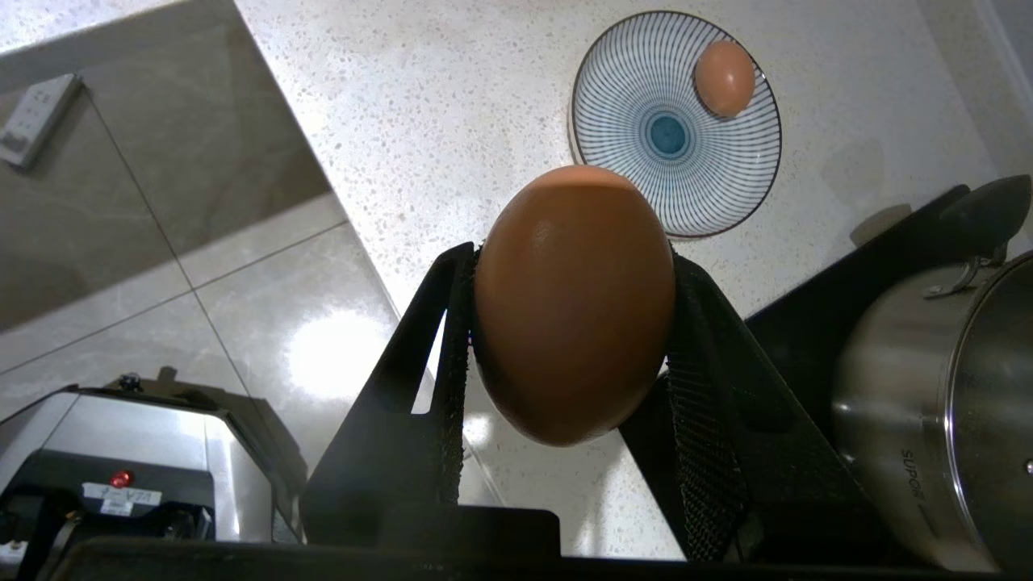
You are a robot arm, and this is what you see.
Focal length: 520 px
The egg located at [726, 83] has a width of 4.4 cm.
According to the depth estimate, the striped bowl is 41.3 cm from the camera.
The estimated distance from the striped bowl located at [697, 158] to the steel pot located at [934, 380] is 22.2 cm.
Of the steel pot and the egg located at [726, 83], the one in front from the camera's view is the steel pot.
